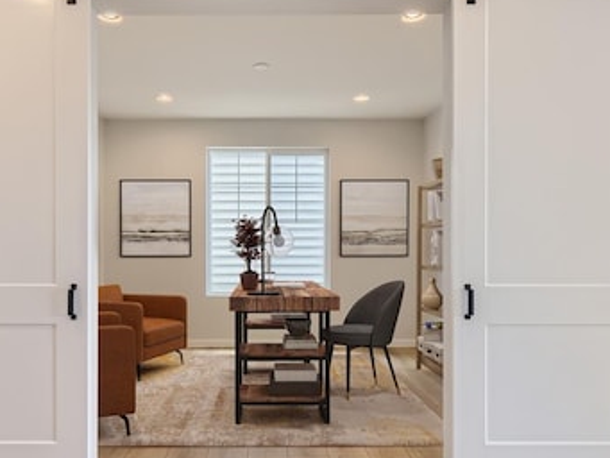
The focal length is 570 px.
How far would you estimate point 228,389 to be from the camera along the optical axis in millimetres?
4567

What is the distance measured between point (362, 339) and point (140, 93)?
316cm

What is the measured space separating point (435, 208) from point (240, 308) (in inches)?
108

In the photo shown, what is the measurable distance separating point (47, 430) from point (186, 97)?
3.94 meters

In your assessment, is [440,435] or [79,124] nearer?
[79,124]

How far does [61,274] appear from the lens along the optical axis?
8.00ft

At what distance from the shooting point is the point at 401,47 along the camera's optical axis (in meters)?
4.32

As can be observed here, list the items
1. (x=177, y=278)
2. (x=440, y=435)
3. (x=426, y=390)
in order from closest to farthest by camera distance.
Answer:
(x=440, y=435)
(x=426, y=390)
(x=177, y=278)

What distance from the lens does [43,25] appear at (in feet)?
8.11

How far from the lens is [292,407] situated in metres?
4.14

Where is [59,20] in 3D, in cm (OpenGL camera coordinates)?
(-107, 91, -247)

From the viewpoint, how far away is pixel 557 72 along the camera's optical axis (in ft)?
8.44

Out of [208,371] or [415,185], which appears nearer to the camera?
[208,371]

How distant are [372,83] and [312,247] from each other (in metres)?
2.22

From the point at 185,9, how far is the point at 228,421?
8.22 feet

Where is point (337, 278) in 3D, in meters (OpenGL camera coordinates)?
(0.37, -0.58, -6.68)

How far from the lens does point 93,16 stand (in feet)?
8.46

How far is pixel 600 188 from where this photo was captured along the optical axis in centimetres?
257

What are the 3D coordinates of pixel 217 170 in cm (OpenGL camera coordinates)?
(-104, 68, -671)

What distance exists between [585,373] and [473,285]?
623 millimetres

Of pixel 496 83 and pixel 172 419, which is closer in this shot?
pixel 496 83

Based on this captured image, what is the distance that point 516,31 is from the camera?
2579 mm

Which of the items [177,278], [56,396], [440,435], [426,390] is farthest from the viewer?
[177,278]
